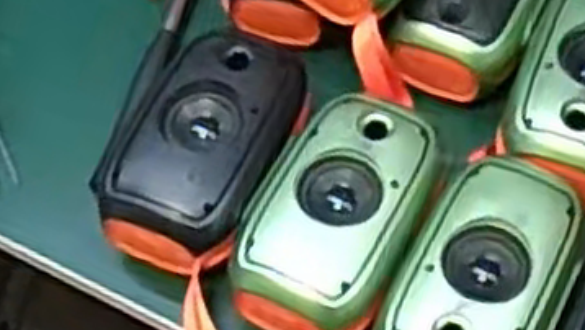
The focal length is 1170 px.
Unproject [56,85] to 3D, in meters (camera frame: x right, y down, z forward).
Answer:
(-0.171, -0.057, 0.858)

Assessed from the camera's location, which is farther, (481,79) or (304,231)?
(481,79)

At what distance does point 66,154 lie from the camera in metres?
0.827

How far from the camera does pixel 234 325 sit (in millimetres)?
740

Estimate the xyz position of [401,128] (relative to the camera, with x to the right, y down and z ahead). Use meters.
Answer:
(0.069, -0.023, 0.734)

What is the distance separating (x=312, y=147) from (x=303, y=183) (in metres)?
0.024

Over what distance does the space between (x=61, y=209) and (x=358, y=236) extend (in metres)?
0.225

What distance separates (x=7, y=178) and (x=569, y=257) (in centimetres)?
37.9

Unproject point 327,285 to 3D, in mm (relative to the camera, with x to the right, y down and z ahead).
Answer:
(21, 71, 687)

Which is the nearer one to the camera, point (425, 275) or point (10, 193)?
point (425, 275)

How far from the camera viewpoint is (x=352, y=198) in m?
0.721

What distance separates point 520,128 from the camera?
2.407 feet

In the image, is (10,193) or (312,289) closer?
(312,289)

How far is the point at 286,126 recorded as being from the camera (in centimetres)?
75.5

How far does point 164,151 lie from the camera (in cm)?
73.5

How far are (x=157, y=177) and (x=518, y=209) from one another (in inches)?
8.74

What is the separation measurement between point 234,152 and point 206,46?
87 millimetres

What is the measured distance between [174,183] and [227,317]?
94 mm

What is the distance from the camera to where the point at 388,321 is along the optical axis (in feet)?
2.199

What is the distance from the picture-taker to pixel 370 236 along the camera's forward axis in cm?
69.8

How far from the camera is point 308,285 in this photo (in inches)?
27.18
